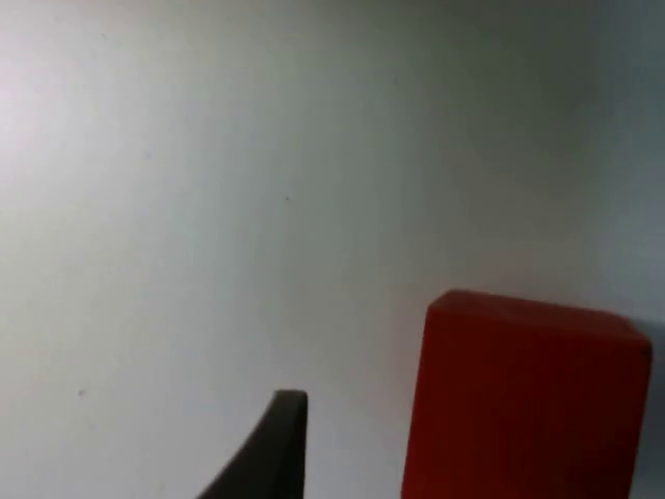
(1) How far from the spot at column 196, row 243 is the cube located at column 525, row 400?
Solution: Roughly 12.5 centimetres
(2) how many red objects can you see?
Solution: just one
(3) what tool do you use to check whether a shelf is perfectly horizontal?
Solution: a spirit level
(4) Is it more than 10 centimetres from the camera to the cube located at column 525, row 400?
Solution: Yes
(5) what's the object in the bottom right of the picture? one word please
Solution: block
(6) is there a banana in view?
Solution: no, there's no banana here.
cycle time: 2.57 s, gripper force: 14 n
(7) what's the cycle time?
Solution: 2.57 s
